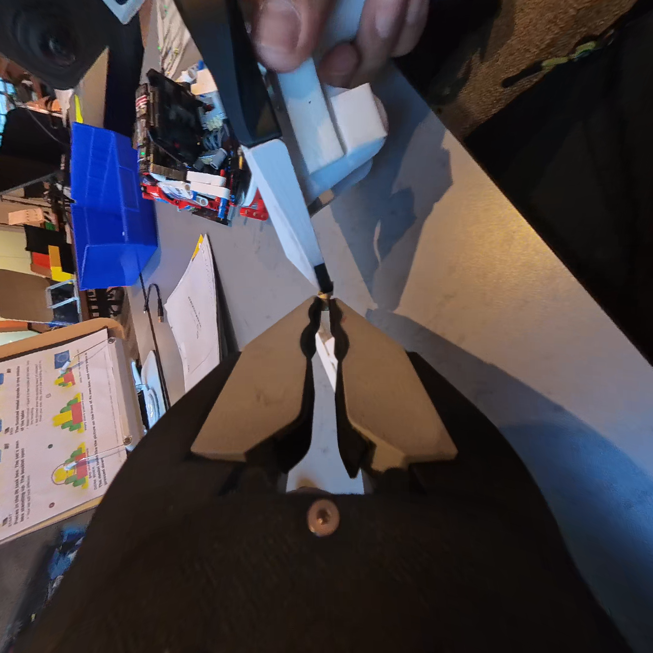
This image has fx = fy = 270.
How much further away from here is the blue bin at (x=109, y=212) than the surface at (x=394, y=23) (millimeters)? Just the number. 574
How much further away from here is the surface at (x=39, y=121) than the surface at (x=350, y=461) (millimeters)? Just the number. 686
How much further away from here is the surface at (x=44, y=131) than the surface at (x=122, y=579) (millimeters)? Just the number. 720
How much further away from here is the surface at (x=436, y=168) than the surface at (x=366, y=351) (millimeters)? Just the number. 42
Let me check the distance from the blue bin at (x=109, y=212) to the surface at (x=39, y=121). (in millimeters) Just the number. 392
